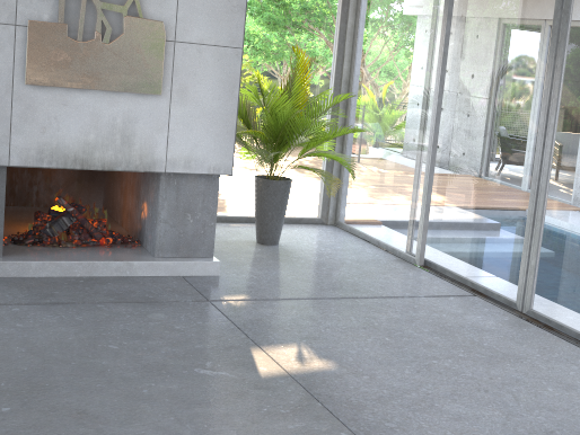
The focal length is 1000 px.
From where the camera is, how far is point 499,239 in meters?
7.61

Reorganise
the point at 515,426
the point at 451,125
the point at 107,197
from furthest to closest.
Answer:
the point at 107,197 > the point at 451,125 > the point at 515,426

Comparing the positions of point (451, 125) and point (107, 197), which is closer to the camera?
point (451, 125)

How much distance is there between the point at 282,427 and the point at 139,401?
73 centimetres

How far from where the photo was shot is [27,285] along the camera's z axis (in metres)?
6.93

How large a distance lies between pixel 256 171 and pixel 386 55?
1738 millimetres

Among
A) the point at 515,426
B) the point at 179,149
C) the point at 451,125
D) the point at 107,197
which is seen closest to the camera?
the point at 515,426

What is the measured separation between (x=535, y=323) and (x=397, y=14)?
3.43 metres

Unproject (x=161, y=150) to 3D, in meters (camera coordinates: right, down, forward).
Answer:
(-0.91, -0.48, 7.32)

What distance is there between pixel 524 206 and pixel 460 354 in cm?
163

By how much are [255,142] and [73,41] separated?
317 cm

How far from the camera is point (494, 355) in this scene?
618 cm

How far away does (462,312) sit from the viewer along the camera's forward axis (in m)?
7.17

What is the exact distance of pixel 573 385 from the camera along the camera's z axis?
5708 millimetres

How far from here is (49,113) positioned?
22.9 feet

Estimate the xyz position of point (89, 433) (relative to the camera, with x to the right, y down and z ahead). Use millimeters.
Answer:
(-879, 955, 4545)

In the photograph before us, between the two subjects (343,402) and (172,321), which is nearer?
(343,402)

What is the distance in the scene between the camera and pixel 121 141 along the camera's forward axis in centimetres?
720

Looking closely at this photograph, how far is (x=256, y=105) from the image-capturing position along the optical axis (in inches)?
385

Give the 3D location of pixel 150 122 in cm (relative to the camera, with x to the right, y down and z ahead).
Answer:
(-98, -68, 725)

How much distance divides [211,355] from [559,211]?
2734mm

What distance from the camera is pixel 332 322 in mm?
6625

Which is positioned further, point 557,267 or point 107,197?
point 107,197
